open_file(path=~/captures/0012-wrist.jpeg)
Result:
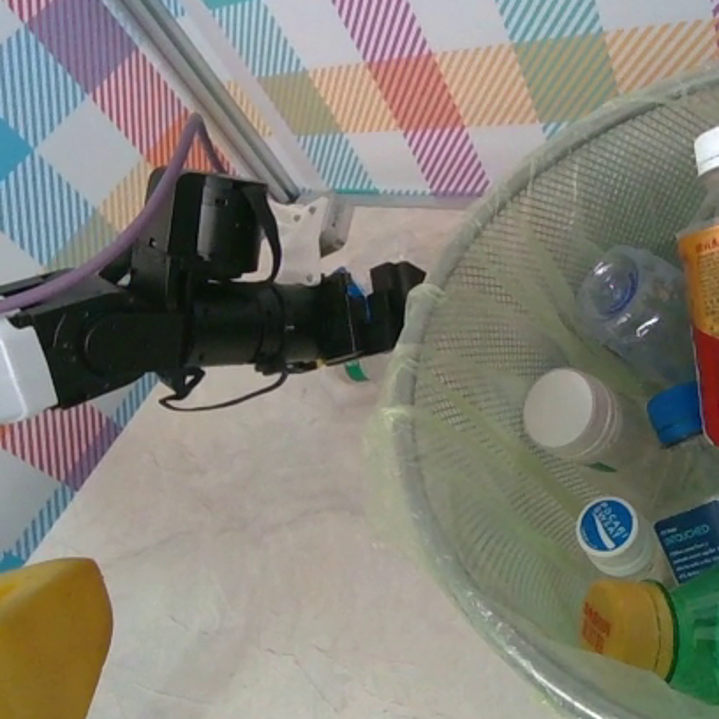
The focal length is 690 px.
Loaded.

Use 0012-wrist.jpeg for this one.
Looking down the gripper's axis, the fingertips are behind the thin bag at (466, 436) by 15.3 cm.
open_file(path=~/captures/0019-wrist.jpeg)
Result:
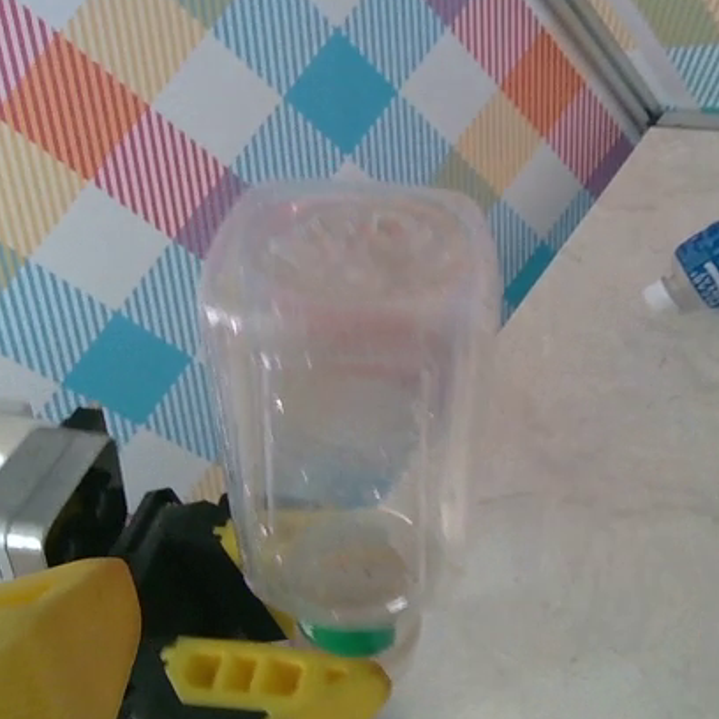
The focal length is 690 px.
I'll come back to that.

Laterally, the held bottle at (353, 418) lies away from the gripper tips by 1.9 cm left.
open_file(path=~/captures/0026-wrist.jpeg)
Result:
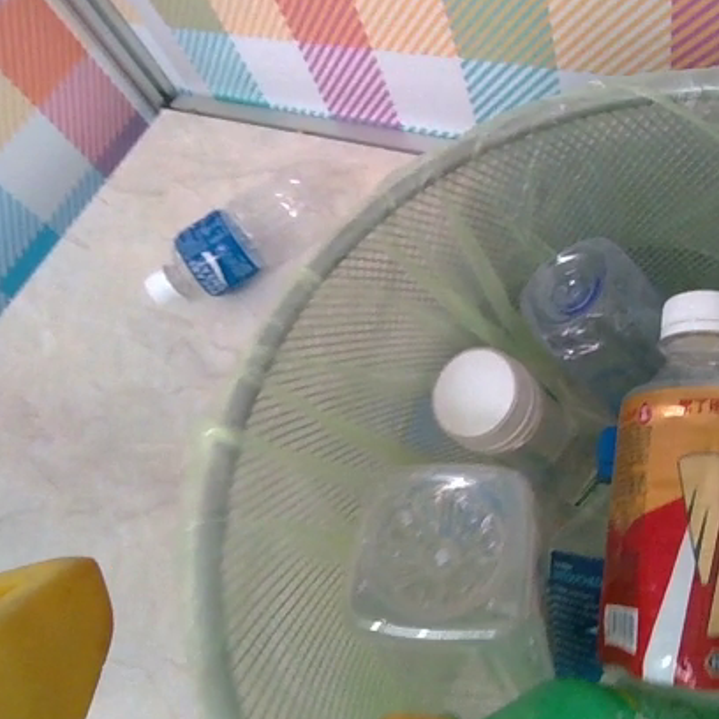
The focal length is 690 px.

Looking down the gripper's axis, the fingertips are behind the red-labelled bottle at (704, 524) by 9.2 cm.
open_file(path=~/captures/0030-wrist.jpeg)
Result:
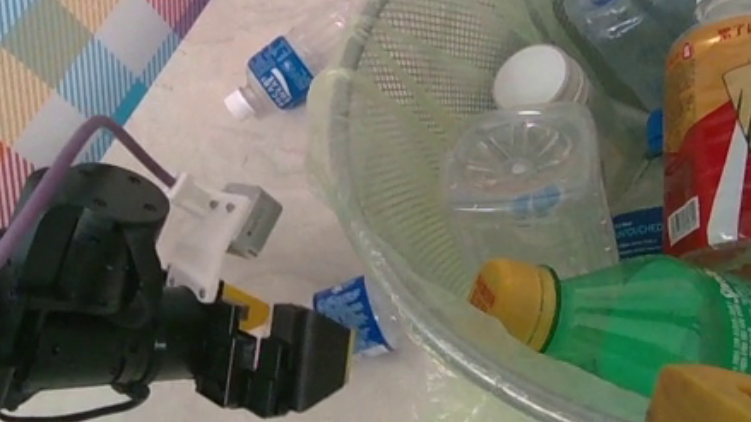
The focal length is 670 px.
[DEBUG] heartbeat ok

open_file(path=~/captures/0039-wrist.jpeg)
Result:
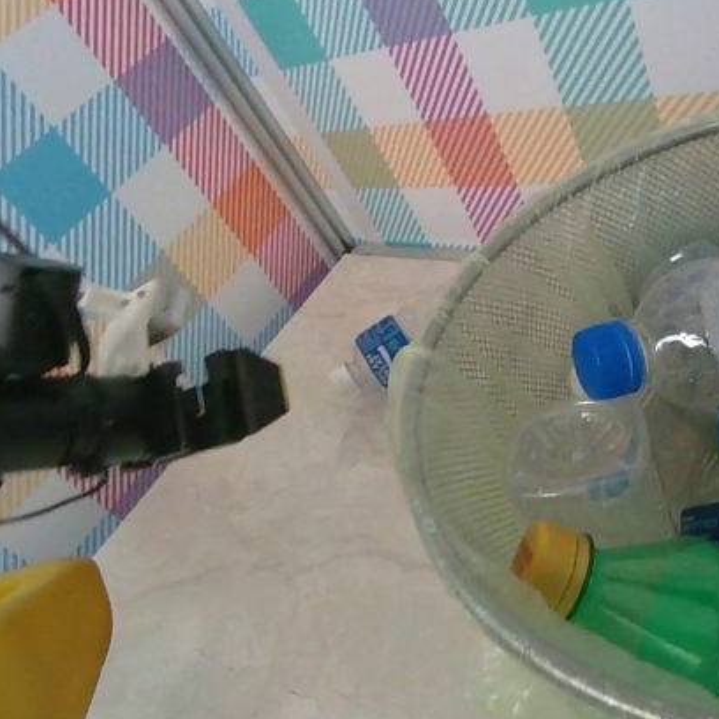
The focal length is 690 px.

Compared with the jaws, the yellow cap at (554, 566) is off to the right.
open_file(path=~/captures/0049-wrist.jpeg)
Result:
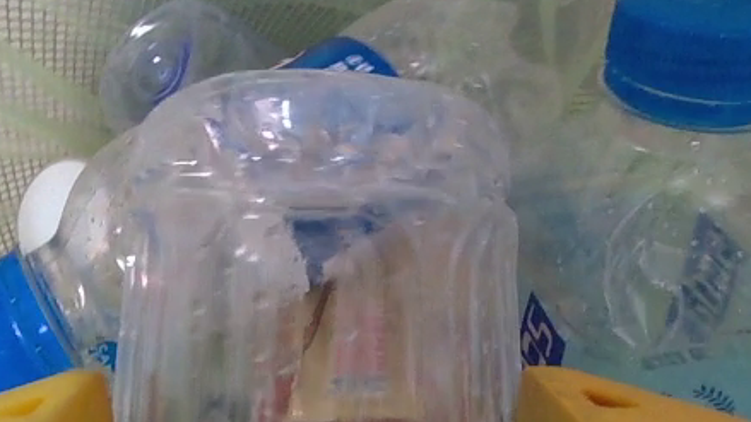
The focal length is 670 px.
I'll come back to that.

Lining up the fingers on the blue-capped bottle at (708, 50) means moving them 7.2 cm right and 3.6 cm up.
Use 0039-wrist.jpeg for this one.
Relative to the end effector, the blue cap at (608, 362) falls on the right.
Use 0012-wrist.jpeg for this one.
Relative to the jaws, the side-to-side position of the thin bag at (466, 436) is 0.8 cm right.
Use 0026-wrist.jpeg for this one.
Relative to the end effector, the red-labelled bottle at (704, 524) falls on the right.
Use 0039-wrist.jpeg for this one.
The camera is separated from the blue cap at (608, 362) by 27.0 cm.
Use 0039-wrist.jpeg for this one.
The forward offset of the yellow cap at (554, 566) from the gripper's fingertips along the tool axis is 9.7 cm.
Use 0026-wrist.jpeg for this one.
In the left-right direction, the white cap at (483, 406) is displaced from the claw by 1.5 cm right.
